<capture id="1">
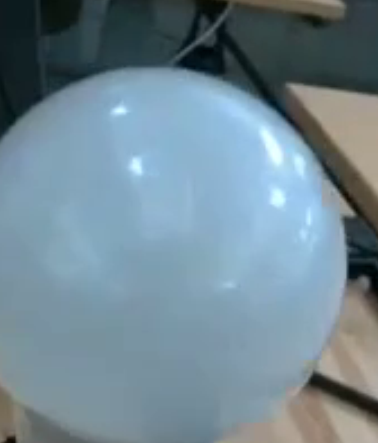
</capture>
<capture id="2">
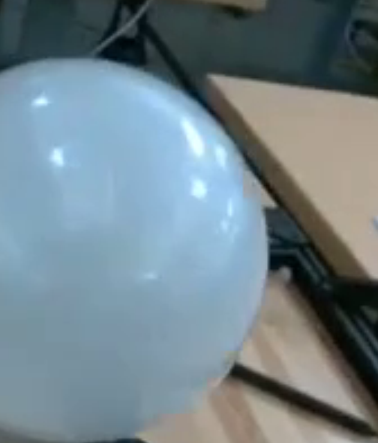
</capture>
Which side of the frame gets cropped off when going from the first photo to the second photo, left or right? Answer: left
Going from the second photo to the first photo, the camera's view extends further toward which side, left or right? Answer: left
